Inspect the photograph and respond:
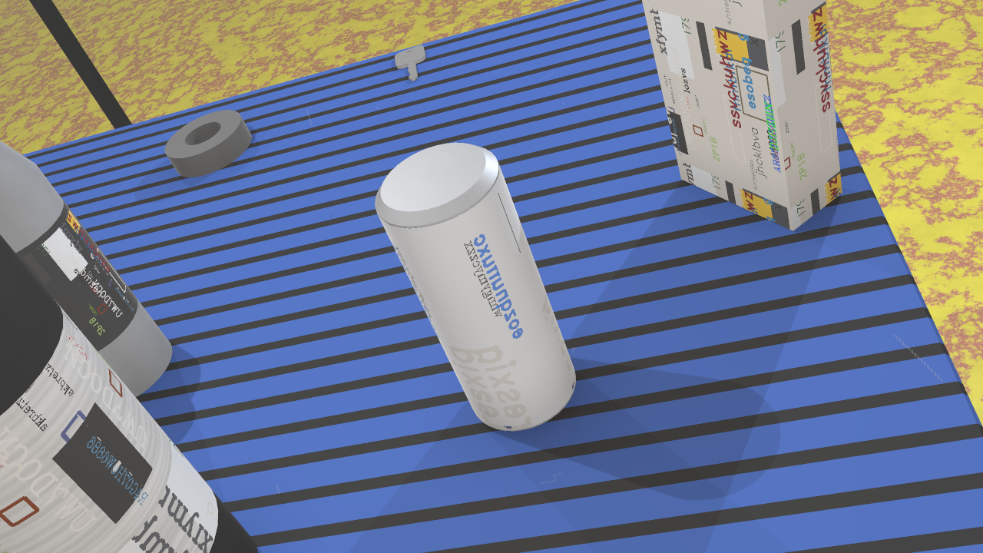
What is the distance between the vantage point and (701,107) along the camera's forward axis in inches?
19.00

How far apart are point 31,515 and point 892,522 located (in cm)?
31.1

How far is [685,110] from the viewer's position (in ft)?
1.628

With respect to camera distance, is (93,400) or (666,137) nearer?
(93,400)

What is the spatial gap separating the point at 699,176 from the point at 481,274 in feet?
0.663

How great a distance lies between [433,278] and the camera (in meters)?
0.373

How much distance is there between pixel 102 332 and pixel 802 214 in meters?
0.387

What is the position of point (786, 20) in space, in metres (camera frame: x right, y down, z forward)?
(0.132, -0.114, 0.412)

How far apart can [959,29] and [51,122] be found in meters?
2.658

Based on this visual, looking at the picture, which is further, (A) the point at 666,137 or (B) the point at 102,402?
(A) the point at 666,137

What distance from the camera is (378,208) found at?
1.214 ft

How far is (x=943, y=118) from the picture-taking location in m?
1.663

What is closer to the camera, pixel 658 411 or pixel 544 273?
pixel 658 411

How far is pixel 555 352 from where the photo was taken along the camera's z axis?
16.48 inches

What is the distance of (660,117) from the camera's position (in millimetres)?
598

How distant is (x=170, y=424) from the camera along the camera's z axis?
51.9 centimetres

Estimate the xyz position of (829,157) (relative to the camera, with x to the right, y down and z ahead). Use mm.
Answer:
(172, -60, 471)
